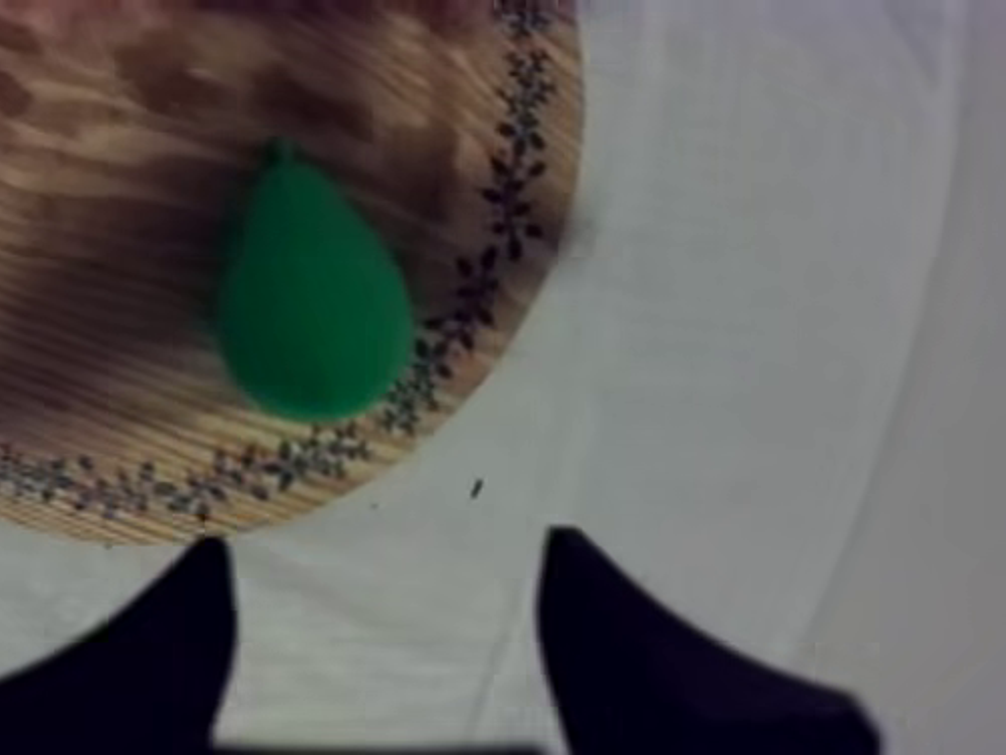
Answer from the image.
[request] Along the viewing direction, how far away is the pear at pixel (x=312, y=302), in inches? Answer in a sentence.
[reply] The pear at pixel (x=312, y=302) sits 9in from the camera.
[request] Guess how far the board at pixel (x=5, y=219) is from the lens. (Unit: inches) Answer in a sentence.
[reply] Seen from the camera, the board at pixel (x=5, y=219) lies at a depth of 9in.
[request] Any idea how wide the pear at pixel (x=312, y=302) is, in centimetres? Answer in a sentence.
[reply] Side to side, the width of the pear at pixel (x=312, y=302) is about 6cm.
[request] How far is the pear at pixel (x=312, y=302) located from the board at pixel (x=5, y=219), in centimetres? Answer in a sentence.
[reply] Taking depth into account, the pear at pixel (x=312, y=302) and the board at pixel (x=5, y=219) are 11cm apart.
